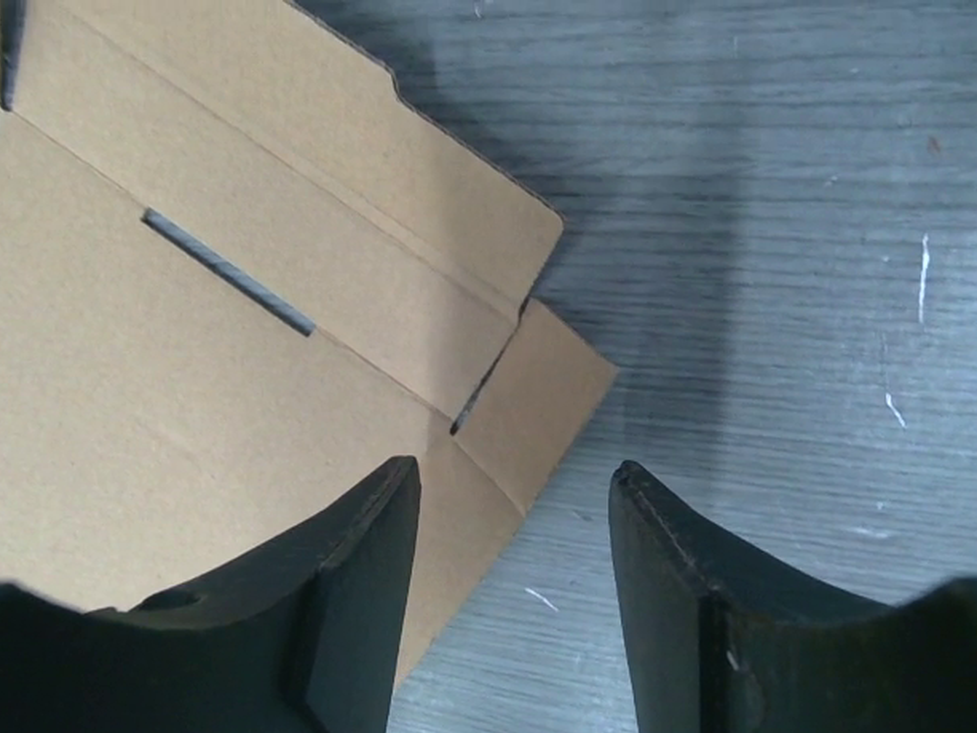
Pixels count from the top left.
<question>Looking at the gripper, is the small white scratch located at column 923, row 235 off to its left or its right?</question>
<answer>Right</answer>
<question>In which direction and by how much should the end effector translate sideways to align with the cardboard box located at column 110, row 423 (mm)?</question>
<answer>Left: 106 mm</answer>
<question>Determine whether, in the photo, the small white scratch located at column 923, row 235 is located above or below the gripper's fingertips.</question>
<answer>Above</answer>
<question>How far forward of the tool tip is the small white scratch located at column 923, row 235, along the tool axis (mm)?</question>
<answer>~21 mm</answer>
